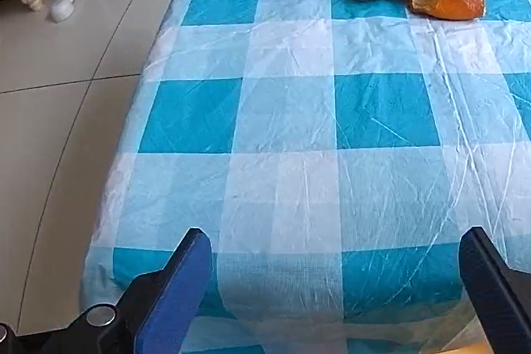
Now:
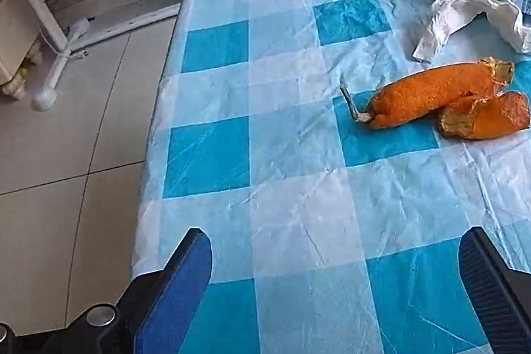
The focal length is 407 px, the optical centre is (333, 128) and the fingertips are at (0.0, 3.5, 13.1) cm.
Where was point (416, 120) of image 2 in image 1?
out of view
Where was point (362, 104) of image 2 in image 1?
out of view
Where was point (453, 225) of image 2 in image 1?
[408, 64]
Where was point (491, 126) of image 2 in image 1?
[451, 7]
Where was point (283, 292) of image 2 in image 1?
[264, 88]
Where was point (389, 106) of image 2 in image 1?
out of view
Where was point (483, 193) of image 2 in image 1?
[436, 50]
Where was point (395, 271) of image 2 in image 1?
[355, 85]
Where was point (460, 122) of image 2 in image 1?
[426, 1]
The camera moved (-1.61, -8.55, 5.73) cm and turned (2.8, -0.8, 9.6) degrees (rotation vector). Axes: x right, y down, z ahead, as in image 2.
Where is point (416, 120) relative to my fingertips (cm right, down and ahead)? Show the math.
Same point in image 1: out of view, so can't triangulate
Estimated depth ≈ 24.5 cm
Right of the camera = (x − centre x) × depth / focal length = (416 − 333) × 24.5 / 407 = 5.0 cm
Down from the camera = (y − centre y) × depth / focal length = (120 − 128) × 24.5 / 407 = -0.5 cm
From the fingertips = (right, down, depth) − fingertips = (5.0, -0.5, 24.5) − (0.0, 3.5, 13.1) = (5.0, -4.0, 11.4) cm
If I closed now, would that point be between the fingertips? no
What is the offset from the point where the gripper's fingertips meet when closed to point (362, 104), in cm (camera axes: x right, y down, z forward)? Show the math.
Same point in image 1: out of view, so can't triangulate
Estimated depth ≈ 25.9 cm
Right of the camera = (x − centre x) × depth / focal length = (362 − 333) × 25.9 / 407 = 1.8 cm
Down from the camera = (y − centre y) × depth / focal length = (104 − 128) × 25.9 / 407 = -1.5 cm
From the fingertips = (right, down, depth) − fingertips = (1.8, -1.5, 25.9) − (0.0, 3.5, 13.1) = (1.8, -5.0, 12.8) cm
If I closed now, would that point be between the fingertips? no
